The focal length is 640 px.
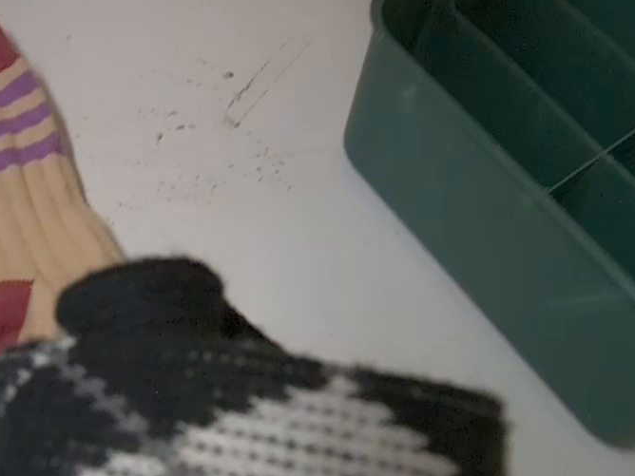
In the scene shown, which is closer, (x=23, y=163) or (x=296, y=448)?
(x=296, y=448)

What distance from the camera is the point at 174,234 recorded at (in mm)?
332

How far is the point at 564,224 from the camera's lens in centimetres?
28.1

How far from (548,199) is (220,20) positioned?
0.24 meters

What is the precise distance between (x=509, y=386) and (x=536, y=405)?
0.01m

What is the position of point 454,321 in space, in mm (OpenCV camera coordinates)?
(68, 43, 347)

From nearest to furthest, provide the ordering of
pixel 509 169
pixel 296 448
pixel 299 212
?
pixel 296 448 → pixel 509 169 → pixel 299 212

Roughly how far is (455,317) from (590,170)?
86mm

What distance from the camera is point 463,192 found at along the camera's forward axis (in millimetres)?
319

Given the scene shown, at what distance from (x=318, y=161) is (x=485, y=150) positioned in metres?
0.11

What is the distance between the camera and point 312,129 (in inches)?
15.51

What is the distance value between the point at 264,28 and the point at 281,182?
11.5 cm

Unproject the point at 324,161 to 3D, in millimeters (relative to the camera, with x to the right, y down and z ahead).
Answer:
(1, -38, 383)

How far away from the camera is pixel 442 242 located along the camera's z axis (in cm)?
34.9

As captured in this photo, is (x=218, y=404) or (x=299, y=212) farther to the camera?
(x=299, y=212)

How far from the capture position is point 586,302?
292 mm

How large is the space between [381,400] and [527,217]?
257mm

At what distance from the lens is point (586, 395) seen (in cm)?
31.9

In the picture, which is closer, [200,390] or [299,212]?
[200,390]

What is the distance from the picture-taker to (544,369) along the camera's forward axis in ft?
1.10

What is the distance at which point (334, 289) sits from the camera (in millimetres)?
339

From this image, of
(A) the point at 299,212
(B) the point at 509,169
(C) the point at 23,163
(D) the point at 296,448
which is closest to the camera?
(D) the point at 296,448

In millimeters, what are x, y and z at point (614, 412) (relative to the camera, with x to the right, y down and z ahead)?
(131, 77, 312)
